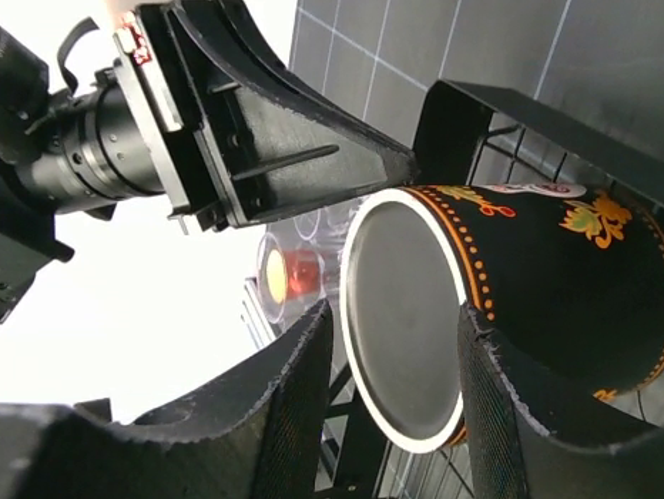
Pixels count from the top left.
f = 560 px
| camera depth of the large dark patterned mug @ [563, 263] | 20.2 cm |
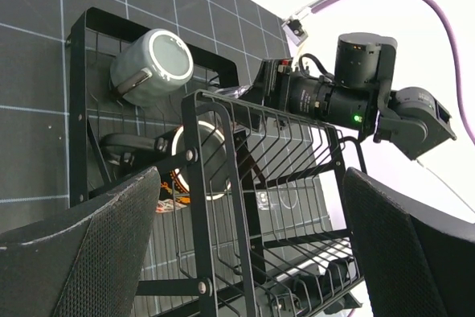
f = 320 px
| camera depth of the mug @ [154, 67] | 40.4 cm |
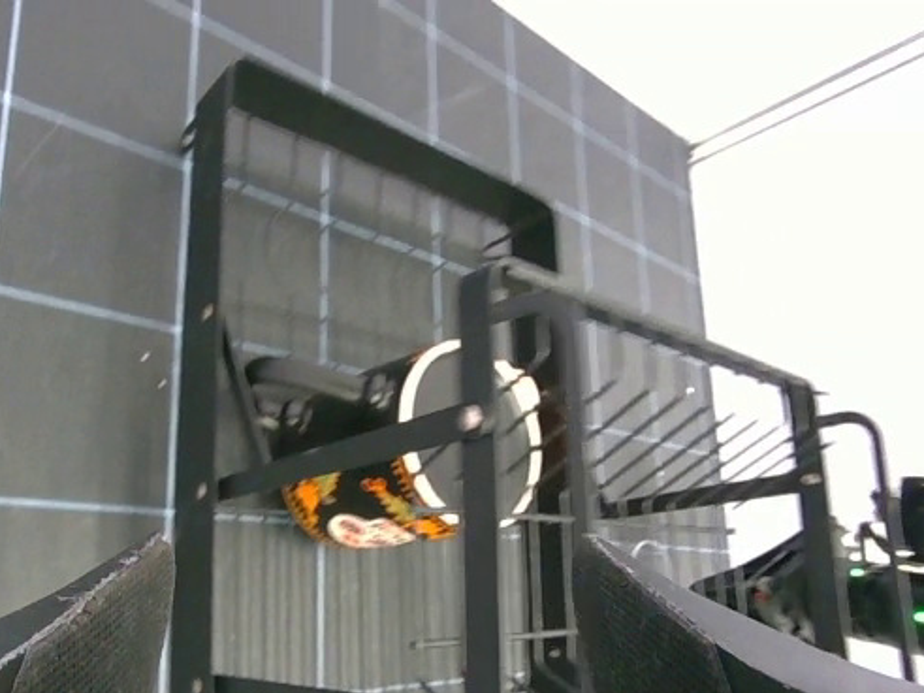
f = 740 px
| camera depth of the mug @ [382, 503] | 37.7 cm |
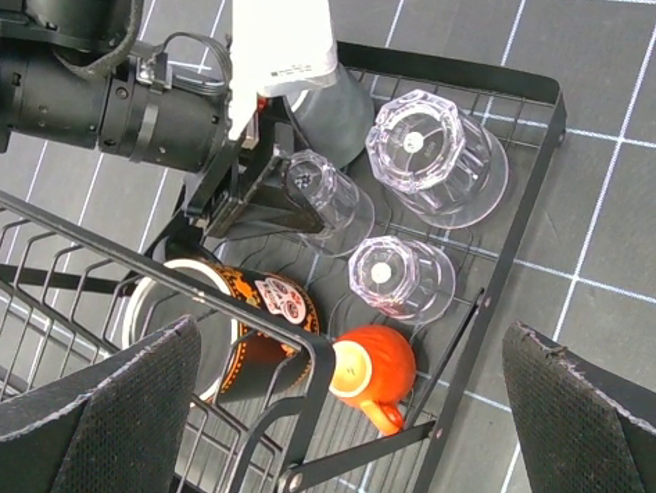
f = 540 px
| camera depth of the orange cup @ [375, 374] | 37.2 cm |
